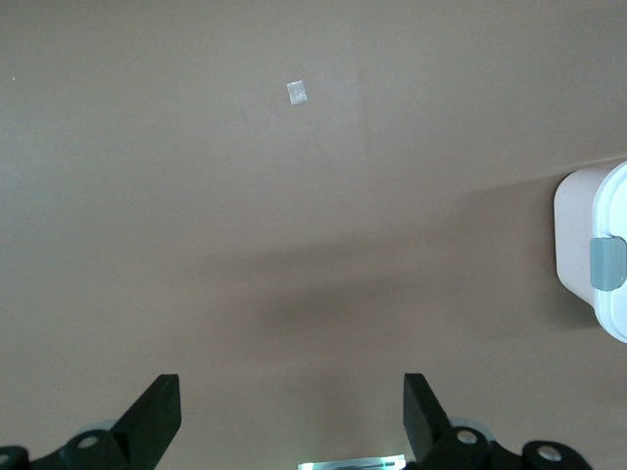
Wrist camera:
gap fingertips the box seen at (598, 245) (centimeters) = 44.8
